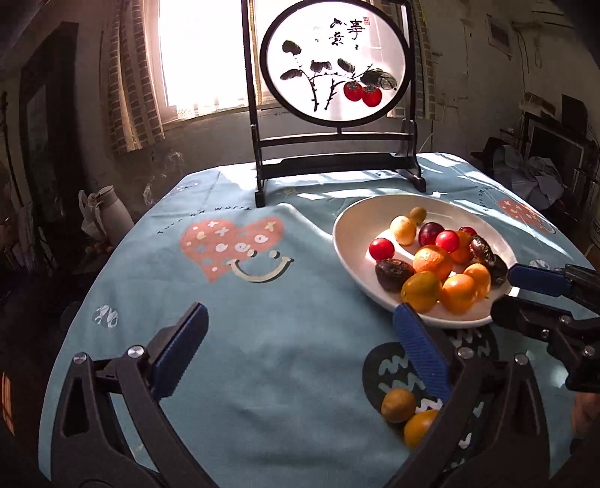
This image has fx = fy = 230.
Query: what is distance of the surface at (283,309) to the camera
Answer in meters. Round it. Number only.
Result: 0.22
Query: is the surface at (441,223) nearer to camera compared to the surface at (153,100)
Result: yes
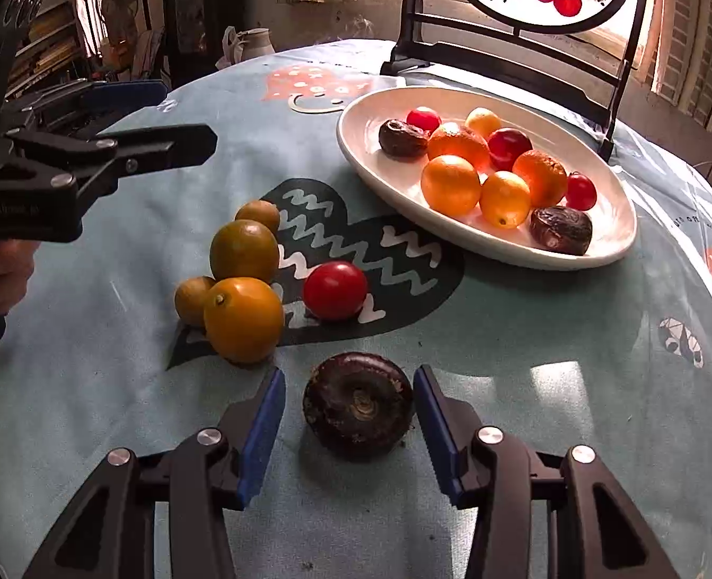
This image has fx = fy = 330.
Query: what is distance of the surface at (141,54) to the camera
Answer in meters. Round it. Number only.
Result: 1.20
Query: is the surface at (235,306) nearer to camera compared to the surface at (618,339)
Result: yes
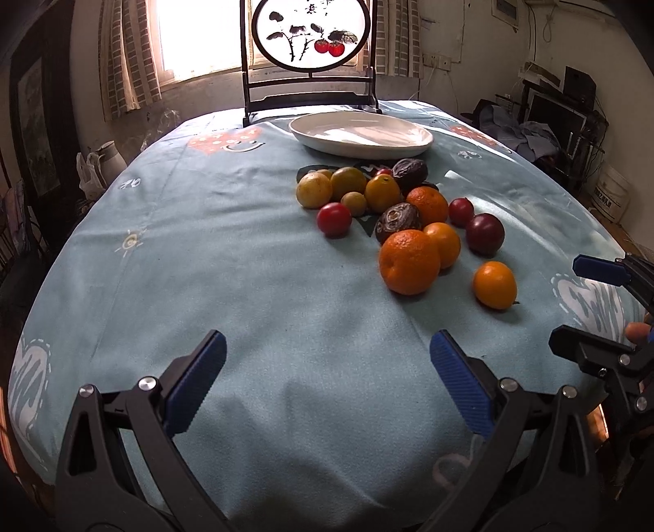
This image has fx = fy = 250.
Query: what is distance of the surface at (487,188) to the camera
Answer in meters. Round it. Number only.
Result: 0.31
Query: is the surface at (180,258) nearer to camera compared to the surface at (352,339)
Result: no
